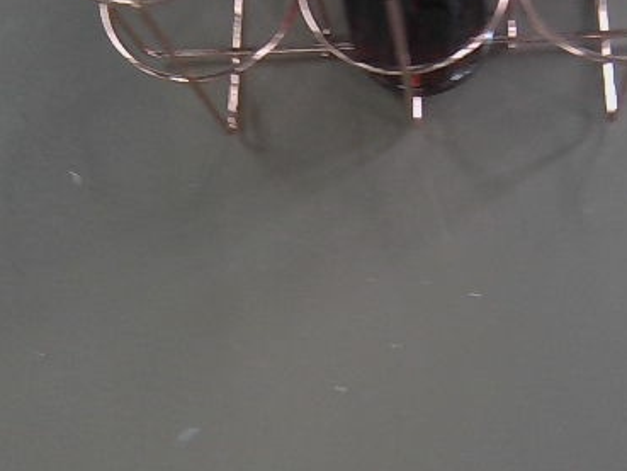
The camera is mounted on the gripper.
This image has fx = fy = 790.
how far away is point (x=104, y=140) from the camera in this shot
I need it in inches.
It's 15.8 in away.
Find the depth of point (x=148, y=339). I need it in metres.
Estimated at 0.368 m.
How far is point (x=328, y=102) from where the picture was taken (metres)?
Point (x=328, y=102) sits about 0.385 m away.
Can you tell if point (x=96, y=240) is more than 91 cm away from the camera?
no
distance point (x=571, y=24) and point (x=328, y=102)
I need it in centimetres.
About 12.0 cm.
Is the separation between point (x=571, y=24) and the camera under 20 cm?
no
